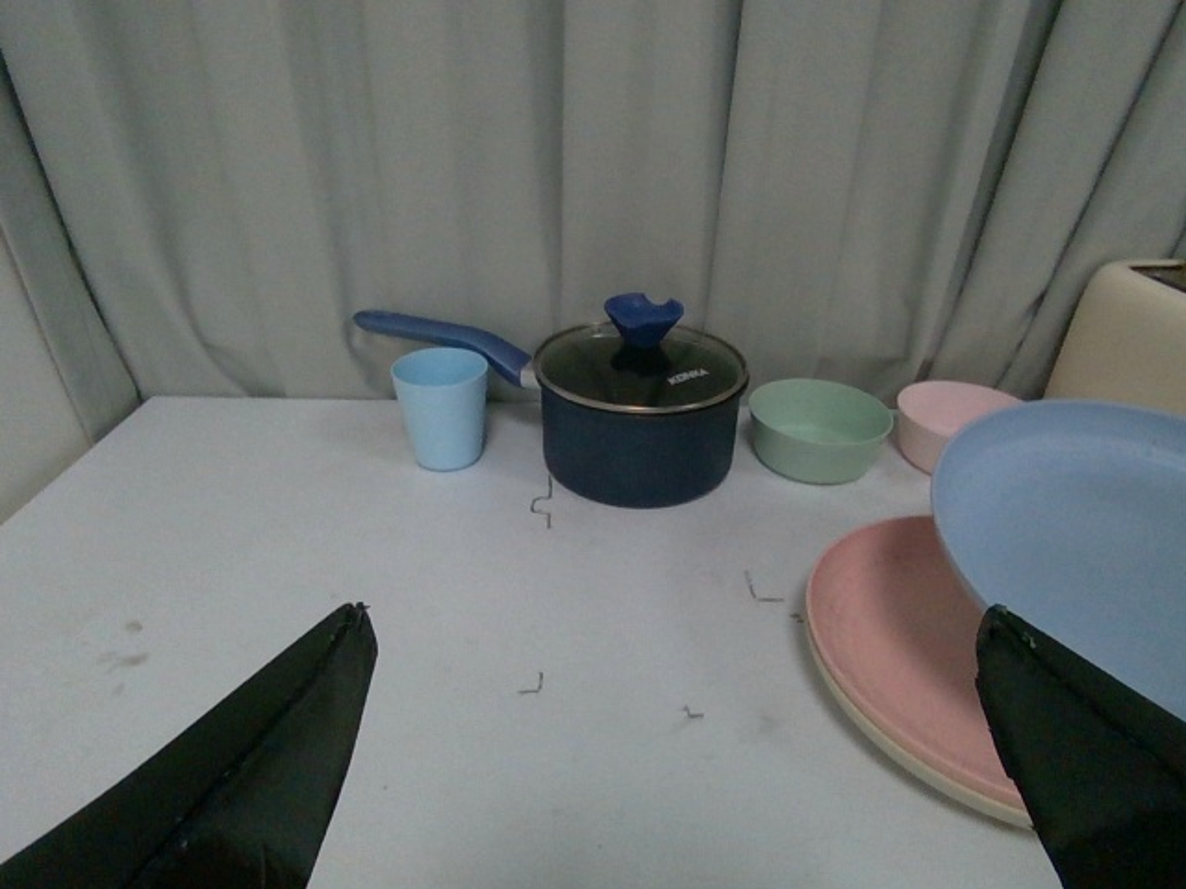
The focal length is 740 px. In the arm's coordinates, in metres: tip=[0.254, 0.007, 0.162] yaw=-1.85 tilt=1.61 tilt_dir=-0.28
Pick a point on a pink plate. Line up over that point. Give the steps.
Pink plate: at (892, 615)
Going straight down, the gripper lands: below the picture
Offset right in the picture ≈ 0.186 m
Offset up in the picture ≈ 0.276 m
Picture right, in the arm's axes = (cos(yaw), sin(yaw)) = (cos(-1.85), sin(-1.85)) = (-0.276, -0.961)
Picture up, in the arm's axes = (-sin(yaw), cos(yaw)) = (0.961, -0.276)
Move = offset right · picture right + offset up · picture up = 0.186 · (-0.276, -0.961) + 0.276 · (0.961, -0.276) = (0.214, -0.255) m
New position = tip + move = (0.254, 0.007) + (0.214, -0.255) = (0.468, -0.248) m
Distance to move = √(0.214² + (-0.255)²) = 0.333 m
Already lined up (within 0.02 m)? 0.333 ≥ 0.02, so no
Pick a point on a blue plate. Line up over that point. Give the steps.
Blue plate: at (1057, 495)
Going straight down, the gripper lands: below the picture
Offset right in the picture ≈ 0.260 m
Offset up in the picture ≈ 0.274 m
Picture right, in the arm's axes = (cos(yaw), sin(yaw)) = (cos(-1.85), sin(-1.85)) = (-0.276, -0.961)
Picture up, in the arm's axes = (-sin(yaw), cos(yaw)) = (0.961, -0.276)
Move = offset right · picture right + offset up · picture up = 0.260 · (-0.276, -0.961) + 0.274 · (0.961, -0.276) = (0.192, -0.325) m
New position = tip + move = (0.254, 0.007) + (0.192, -0.325) = (0.446, -0.318) m
Distance to move = √(0.192² + (-0.325)²) = 0.377 m
Already lined up (within 0.02 m)? 0.377 ≥ 0.02, so no
